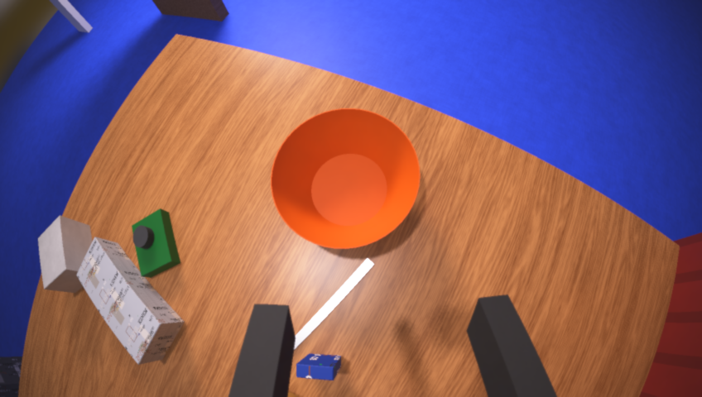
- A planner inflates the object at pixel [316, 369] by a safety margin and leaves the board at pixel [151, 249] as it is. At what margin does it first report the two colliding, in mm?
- About 189 millimetres.
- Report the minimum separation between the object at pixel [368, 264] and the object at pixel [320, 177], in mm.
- About 31 millimetres.
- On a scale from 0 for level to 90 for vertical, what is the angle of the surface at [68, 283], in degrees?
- About 90°.
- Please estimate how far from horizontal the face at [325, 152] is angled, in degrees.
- About 55°.
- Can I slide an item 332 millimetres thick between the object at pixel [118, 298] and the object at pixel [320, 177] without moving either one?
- No.
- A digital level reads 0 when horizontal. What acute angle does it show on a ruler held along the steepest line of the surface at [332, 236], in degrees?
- About 58°.
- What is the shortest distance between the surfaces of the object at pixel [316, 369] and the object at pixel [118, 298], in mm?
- About 157 millimetres.
